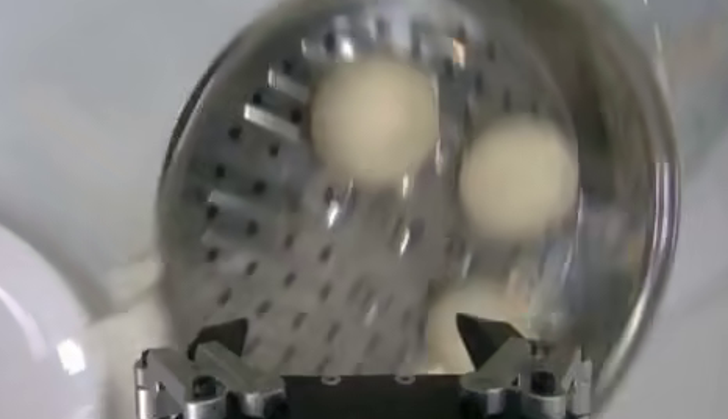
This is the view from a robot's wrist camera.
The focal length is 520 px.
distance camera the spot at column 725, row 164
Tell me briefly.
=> Depth: 0.634 m.
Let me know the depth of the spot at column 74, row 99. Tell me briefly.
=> I'd say 0.382 m.
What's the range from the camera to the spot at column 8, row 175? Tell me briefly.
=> Somewhere near 0.373 m.
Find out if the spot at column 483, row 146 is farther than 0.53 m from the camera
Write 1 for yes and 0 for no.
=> 0
